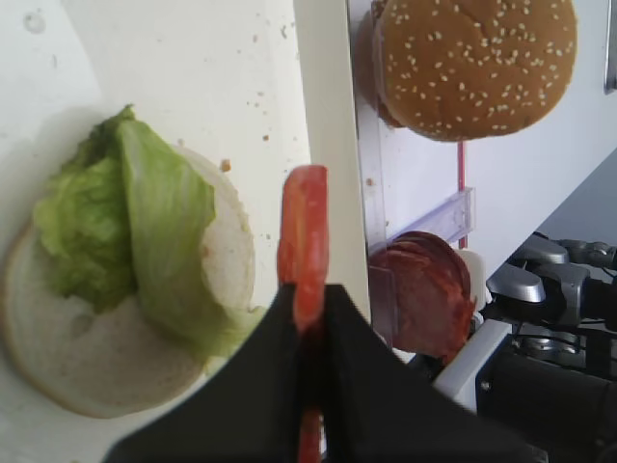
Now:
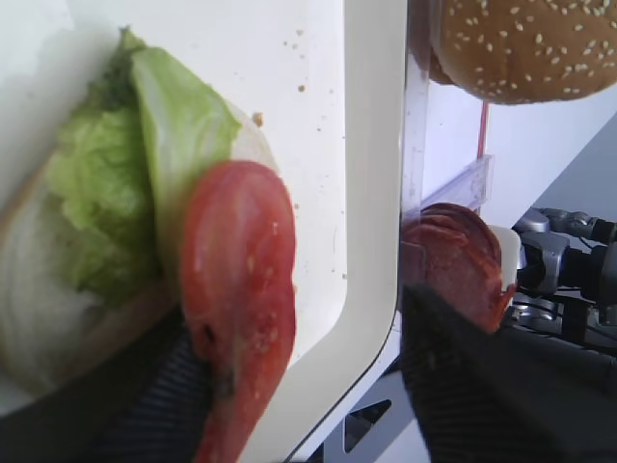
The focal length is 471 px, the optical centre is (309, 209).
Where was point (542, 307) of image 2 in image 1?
[564, 340]
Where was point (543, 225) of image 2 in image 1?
[561, 256]
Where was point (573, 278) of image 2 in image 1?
[595, 309]
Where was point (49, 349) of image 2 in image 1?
[46, 347]
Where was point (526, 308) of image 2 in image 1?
[548, 341]
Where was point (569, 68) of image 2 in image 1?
[492, 109]
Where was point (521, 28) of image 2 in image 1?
[445, 79]
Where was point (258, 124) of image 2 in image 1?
[225, 170]
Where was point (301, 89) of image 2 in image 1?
[265, 138]
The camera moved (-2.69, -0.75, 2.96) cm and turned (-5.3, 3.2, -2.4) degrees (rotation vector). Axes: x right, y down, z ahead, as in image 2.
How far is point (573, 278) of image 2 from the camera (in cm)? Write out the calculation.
Same point in image 1: (595, 309)
Lens distortion: small
Corrected for the turn = (595, 309) rotated by (5.3, -3.2, 2.4) degrees = (553, 273)
Shift in x = 553 - 573 = -20 px
Pixels from centre = 553 - 309 = 244 px
Depth = (focal length * move right - pixels from centre * move ahead) / shift = (471 * (-2.69) - 244 * 2.96) / (-20) = (-1266.99 - 722.24) / (-20) = -1989.23 / (-20) = 99.5 cm
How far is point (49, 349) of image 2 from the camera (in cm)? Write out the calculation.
Same point in image 1: (46, 347)
Lens distortion: small
Corrected for the turn = (46, 347) rotated by (5.3, -3.2, 2.4) degrees = (12, 293)
Shift in y = 293 - 349 = -56 px
Pixels from centre = 293 - 209 = 84 px
Depth = (focal length * move down - pixels from centre * move ahead) / shift = (471 * (-0.75) - 84 * 2.96) / (-56) = (-353.25 - 248.64) / (-56) = -601.89 / (-56) = 10.7 cm
